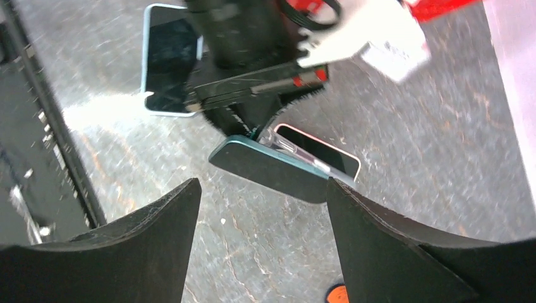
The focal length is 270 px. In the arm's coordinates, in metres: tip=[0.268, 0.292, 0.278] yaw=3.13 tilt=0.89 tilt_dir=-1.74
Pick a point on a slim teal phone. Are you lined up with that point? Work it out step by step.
Slim teal phone: pixel (243, 157)
Going straight down, the gripper lands at: (240, 169)
Error right in the picture ~ 0.000 m
Error up in the picture ~ 0.013 m
Picture right, in the arm's axes = (cos(yaw), sin(yaw)) = (cos(3.13), sin(3.13)) = (-1.000, 0.012)
Picture up, in the arm's axes = (-sin(yaw), cos(yaw)) = (-0.012, -1.000)
Move = error right * picture right + error up * picture up = 0.000 * (-1.000, 0.012) + 0.013 * (-0.012, -1.000) = (0.000, -0.013) m
Target = tip + move = (0.268, 0.292) + (0.000, -0.013) = (0.268, 0.279) m
Length of the move = sqrt(0.000**2 + (-0.013)**2) = 0.013 m
Lined up (within 0.02 m)? 0.013 < 0.02, so yes
